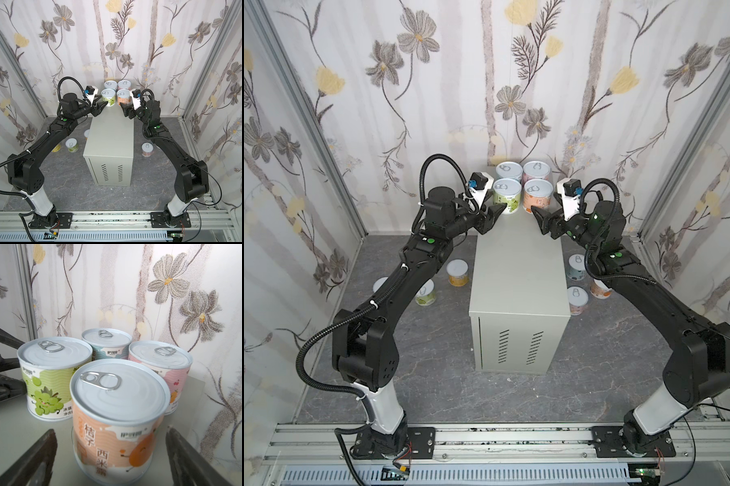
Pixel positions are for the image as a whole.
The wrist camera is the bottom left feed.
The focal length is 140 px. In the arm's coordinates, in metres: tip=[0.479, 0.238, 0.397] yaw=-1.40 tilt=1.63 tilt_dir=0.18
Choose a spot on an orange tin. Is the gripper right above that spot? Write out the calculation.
Orange tin: pixel (119, 389)
Spot straight below the gripper: (109, 437)
Error right in the image ≈ 0.006 m
Error up in the image ≈ 0.020 m
Image right, in the arm's axes = (cos(yaw), sin(yaw)) = (cos(-1.40), sin(-1.40)) = (0.170, -0.985)
Image up, in the arm's axes = (-sin(yaw), cos(yaw)) = (0.985, 0.170)
Move = error right · image right + error up · image up = 0.006 · (0.170, -0.985) + 0.020 · (0.985, 0.170) = (0.021, -0.003) m
Target = tip + move = (0.479, 0.238) + (0.021, -0.003) = (0.500, 0.235) m
Distance to move = √(0.021² + (-0.003)²) = 0.021 m
Lined up (within 0.02 m)? 0.021 ≥ 0.02, so no
